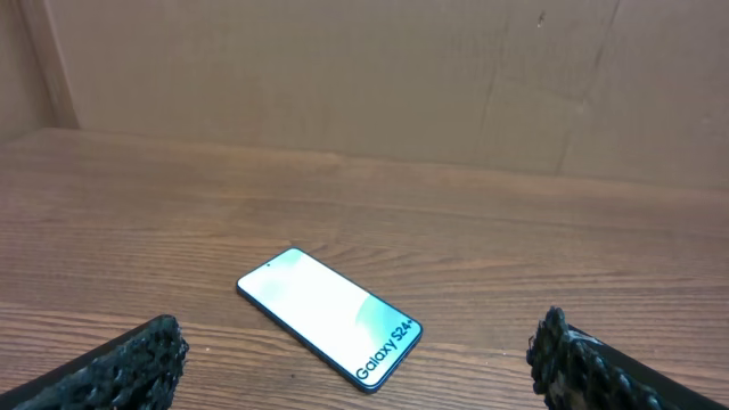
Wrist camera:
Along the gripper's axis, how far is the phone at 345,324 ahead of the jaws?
15.5 cm
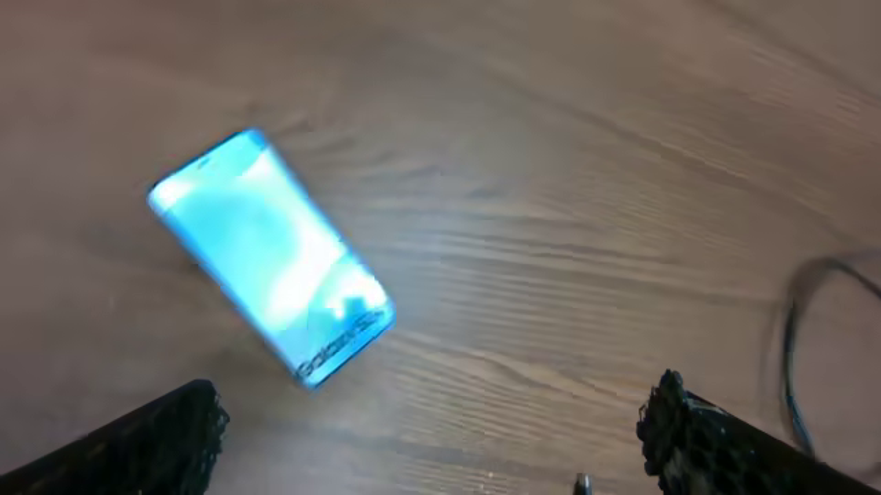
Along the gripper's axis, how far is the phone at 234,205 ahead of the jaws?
18.7 cm
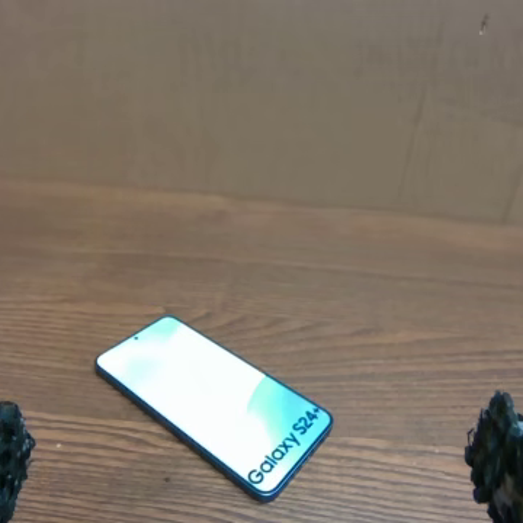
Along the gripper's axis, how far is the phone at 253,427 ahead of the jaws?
14.5 cm
